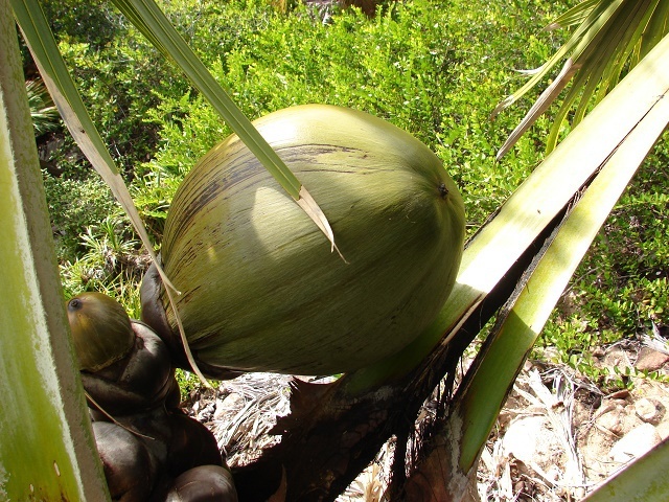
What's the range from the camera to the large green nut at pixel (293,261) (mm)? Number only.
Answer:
1176
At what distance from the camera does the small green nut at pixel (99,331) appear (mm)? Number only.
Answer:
1240
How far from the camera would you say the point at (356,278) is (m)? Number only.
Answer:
1.186
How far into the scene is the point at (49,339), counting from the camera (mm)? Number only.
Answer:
901
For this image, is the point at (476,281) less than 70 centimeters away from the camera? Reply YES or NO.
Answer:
NO
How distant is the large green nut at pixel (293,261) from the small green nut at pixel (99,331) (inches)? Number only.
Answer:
10.2
